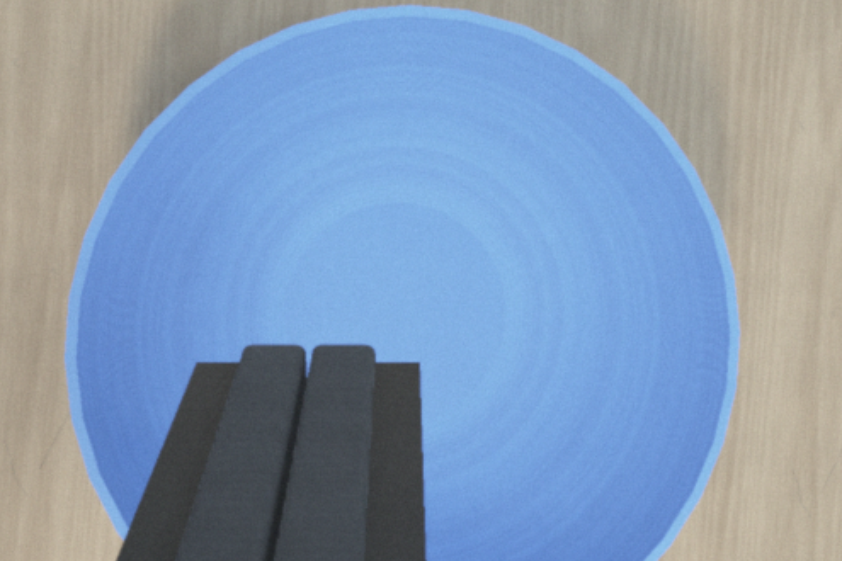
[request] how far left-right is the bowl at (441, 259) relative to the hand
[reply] 2.4 centimeters right
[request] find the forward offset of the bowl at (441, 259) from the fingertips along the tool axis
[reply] Approximately 19.3 centimeters
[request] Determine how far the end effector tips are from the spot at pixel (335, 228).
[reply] Approximately 20.6 centimeters
